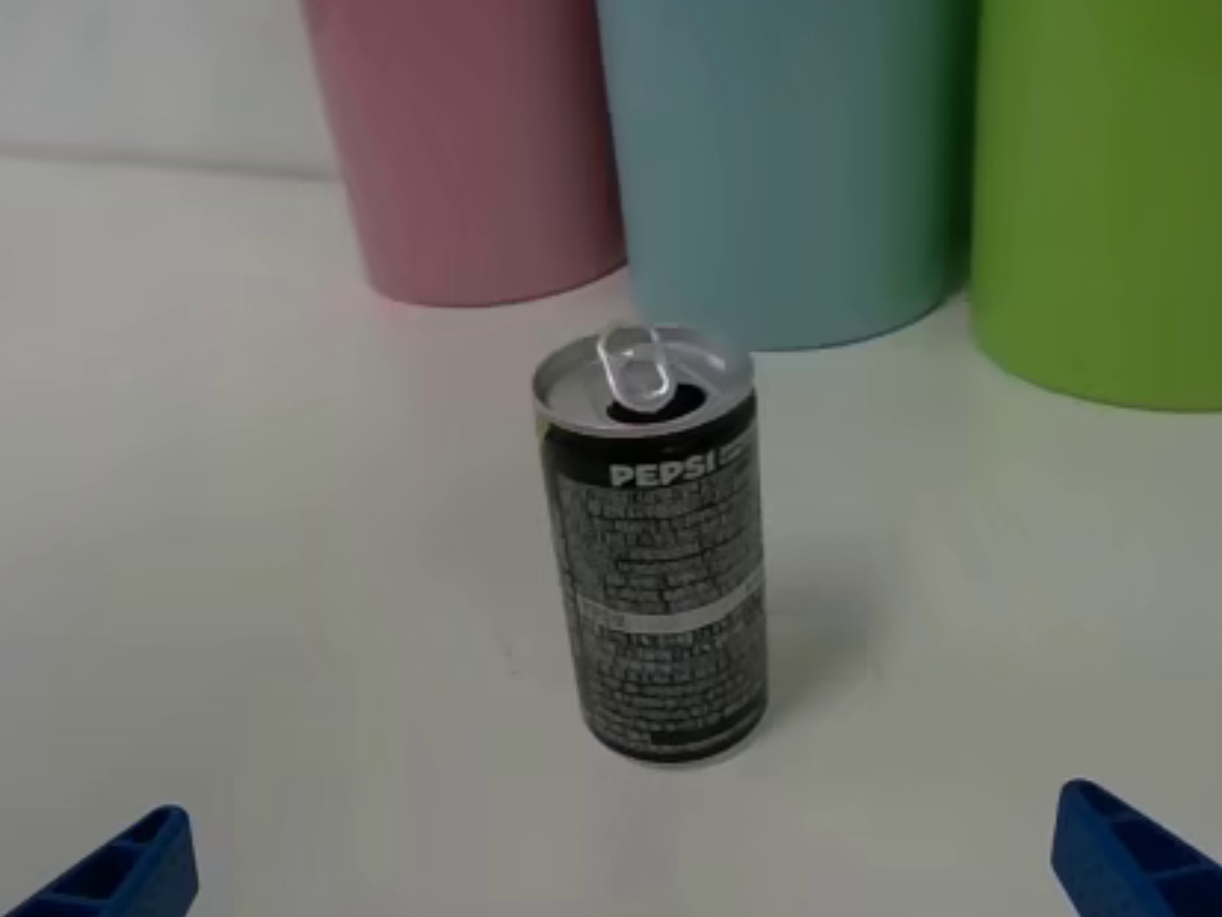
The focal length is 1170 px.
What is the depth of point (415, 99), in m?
0.526
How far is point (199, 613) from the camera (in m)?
0.388
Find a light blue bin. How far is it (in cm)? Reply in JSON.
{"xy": [779, 36], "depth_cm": 43.3}
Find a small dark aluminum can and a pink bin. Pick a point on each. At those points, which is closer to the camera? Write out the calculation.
Small dark aluminum can: pixel (655, 542), depth ≈ 26.4 cm
Pink bin: pixel (448, 39), depth ≈ 50.9 cm
Depths: 26.4 < 50.9
Closer: small dark aluminum can
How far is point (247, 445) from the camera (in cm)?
48.4
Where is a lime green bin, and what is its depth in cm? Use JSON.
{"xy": [1164, 48], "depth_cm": 36.7}
